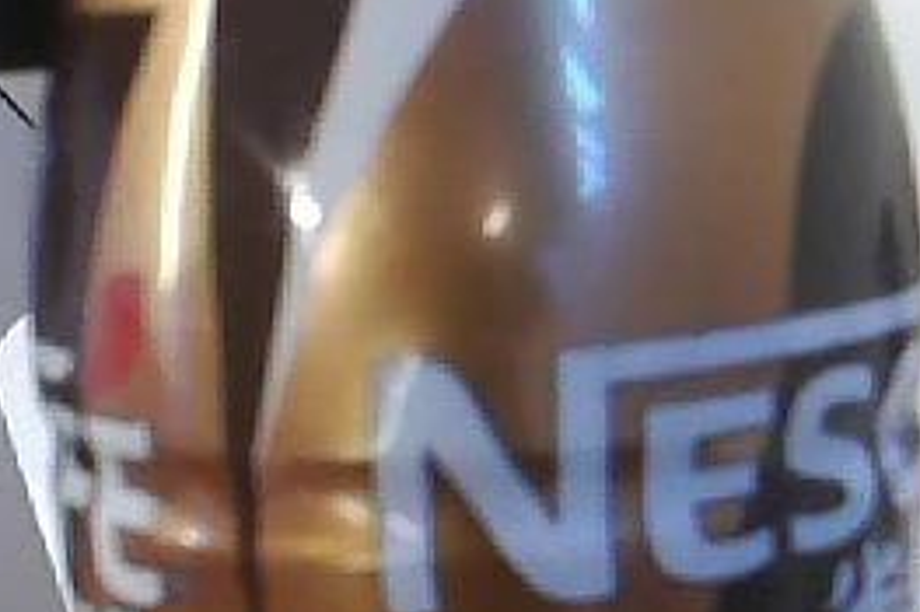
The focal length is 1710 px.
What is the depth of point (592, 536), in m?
0.086
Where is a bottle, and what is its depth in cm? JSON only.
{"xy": [487, 299], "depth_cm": 8.4}
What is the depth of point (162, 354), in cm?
8.8
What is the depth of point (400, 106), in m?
0.083
